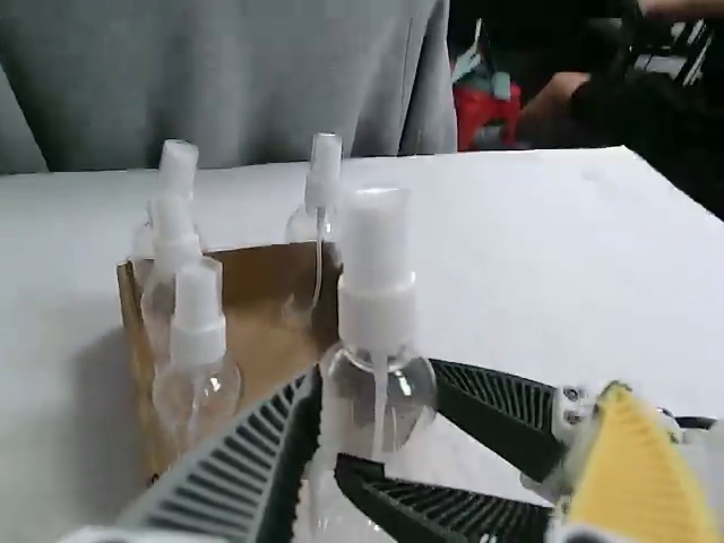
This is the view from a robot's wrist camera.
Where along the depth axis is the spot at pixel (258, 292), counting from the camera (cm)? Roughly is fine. Approximately 35 centimeters
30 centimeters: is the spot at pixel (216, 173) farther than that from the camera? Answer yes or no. Yes
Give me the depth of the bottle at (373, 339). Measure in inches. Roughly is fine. Approximately 5 inches
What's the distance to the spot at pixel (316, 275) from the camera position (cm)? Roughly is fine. Approximately 34 centimeters
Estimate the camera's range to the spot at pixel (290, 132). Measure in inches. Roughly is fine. Approximately 20 inches
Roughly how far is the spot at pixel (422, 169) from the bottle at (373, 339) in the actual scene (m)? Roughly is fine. Approximately 0.41 meters
